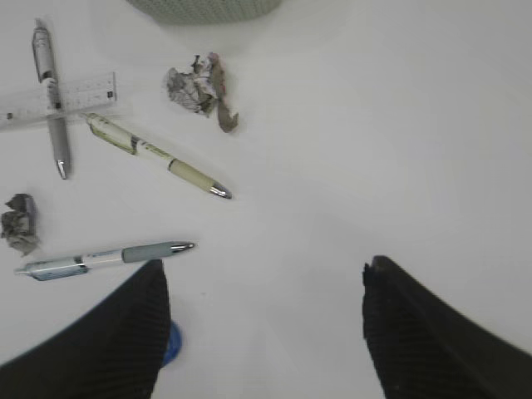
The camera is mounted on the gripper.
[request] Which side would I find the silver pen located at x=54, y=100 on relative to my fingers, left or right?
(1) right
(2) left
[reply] 2
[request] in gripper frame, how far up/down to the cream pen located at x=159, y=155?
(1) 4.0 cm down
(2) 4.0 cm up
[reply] 1
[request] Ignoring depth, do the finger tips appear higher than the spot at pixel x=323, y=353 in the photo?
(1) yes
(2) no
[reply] 1
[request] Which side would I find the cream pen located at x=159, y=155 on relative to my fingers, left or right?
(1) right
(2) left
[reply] 2
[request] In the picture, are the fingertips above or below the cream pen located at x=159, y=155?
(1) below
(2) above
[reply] 1
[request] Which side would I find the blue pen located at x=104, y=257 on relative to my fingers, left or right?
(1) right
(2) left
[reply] 2
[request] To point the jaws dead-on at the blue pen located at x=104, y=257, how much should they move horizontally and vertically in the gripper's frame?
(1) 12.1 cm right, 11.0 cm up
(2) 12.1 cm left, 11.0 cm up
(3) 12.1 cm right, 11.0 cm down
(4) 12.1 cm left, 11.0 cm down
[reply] 4
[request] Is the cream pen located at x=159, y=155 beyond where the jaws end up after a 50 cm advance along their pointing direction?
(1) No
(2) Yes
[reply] 1
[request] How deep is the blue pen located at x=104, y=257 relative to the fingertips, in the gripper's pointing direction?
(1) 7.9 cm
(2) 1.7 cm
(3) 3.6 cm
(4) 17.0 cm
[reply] 4
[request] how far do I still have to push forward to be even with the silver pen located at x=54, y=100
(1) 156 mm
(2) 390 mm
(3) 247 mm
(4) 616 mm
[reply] 3
